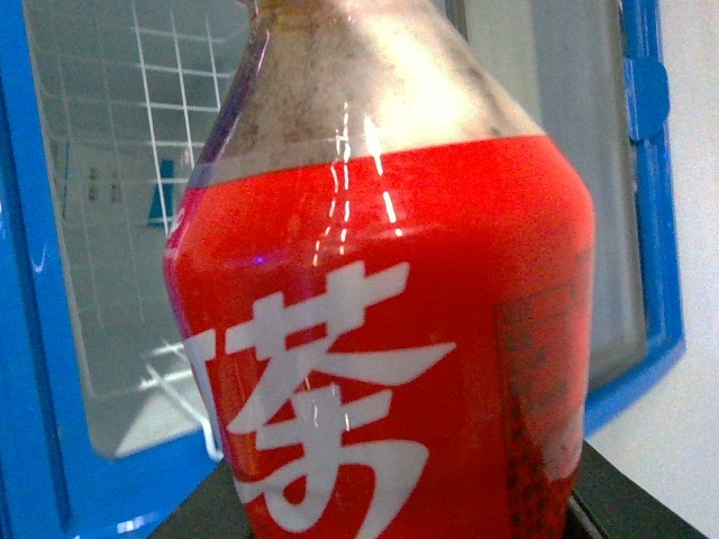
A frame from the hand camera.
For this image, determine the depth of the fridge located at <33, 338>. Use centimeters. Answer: 19.9
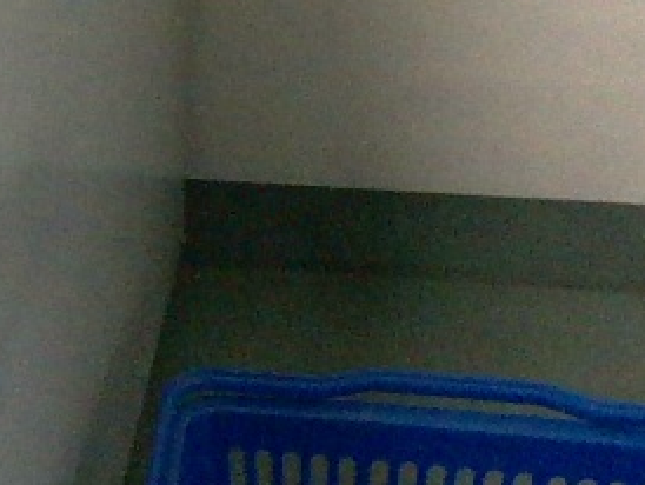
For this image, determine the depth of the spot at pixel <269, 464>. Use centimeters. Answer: 57.6
